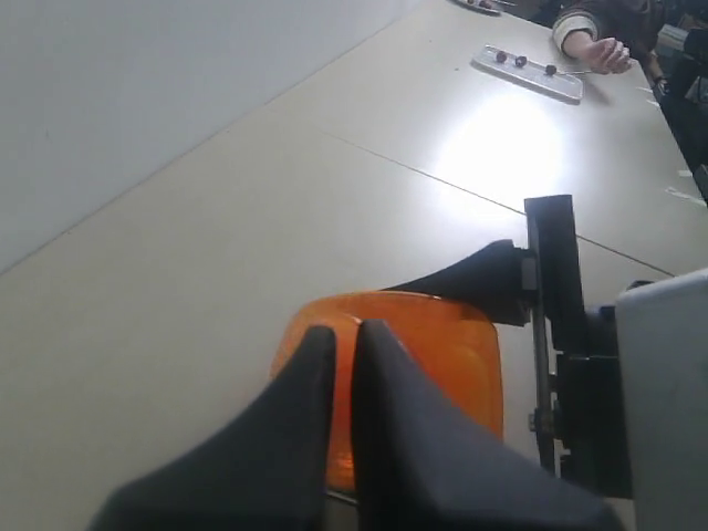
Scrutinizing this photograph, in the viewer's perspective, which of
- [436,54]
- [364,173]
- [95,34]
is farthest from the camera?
[436,54]

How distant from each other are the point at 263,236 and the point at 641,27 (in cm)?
153.7

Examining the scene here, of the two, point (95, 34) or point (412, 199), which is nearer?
point (95, 34)

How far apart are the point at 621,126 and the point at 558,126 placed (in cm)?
19.1

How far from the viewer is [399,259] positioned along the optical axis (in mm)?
547

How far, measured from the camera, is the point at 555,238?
25.3 centimetres

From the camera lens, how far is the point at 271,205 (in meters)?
0.568

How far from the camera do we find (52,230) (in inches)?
17.66

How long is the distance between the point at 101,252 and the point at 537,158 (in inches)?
25.73

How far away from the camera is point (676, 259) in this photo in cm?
69.9

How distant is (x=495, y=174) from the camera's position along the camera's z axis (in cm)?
76.9

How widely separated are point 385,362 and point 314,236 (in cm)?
44.8

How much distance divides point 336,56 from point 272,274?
0.605m

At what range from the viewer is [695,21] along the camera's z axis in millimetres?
1394

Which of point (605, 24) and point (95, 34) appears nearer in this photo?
point (95, 34)

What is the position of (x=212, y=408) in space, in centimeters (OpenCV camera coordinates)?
(-9.1, 11.0, 36.1)

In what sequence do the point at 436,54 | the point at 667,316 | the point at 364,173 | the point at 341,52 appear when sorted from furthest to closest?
the point at 436,54 > the point at 341,52 > the point at 364,173 > the point at 667,316

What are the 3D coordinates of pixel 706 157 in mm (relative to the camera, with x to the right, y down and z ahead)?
(727, -172, 1129)

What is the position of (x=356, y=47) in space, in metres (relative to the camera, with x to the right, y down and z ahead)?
(0.010, -0.381, 1.072)

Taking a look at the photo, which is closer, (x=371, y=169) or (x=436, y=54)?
(x=371, y=169)

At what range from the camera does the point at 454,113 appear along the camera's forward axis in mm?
925

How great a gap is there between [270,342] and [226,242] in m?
0.123

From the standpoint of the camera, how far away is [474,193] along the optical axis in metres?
0.707
